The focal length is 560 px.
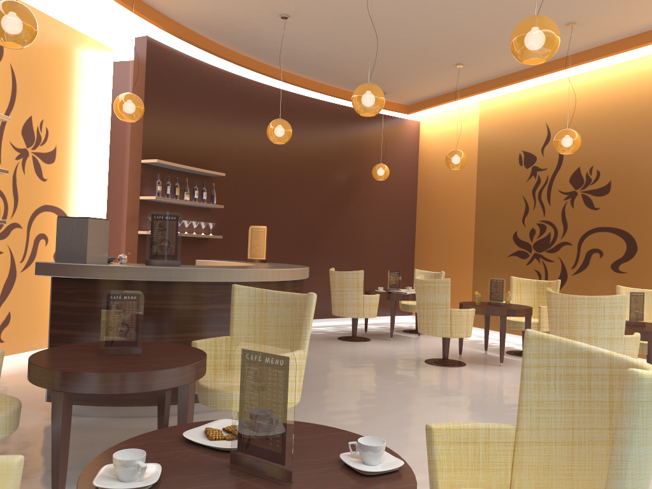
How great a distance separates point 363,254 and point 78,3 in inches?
232

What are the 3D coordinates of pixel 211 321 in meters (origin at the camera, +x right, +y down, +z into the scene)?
(-0.86, 0.59, 4.27)

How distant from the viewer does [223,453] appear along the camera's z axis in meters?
1.61

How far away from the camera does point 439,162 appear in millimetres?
10259

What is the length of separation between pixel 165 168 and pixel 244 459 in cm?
622

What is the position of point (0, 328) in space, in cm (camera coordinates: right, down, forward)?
(-342, 89, 594)

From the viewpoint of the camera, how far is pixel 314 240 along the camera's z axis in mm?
9482

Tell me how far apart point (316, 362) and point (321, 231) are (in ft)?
11.6

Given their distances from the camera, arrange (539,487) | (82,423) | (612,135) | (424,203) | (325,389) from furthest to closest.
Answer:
(424,203) → (612,135) → (325,389) → (82,423) → (539,487)

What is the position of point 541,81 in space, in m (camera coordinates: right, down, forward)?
(3.15, -2.39, 8.27)

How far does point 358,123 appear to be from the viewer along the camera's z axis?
1001 cm

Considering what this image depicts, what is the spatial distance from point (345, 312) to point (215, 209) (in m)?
2.35

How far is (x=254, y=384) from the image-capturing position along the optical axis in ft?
4.92

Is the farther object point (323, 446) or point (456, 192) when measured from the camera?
point (456, 192)

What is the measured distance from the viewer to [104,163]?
7.36m

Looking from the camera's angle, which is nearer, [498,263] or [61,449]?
[61,449]

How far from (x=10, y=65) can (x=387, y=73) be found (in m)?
5.07

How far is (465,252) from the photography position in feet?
31.5

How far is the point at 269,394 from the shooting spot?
1470 mm

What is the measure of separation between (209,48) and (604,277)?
19.8ft

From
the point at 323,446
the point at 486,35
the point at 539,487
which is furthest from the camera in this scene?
the point at 486,35

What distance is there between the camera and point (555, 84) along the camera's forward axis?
26.9 feet

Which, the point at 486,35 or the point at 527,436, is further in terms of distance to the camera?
the point at 486,35
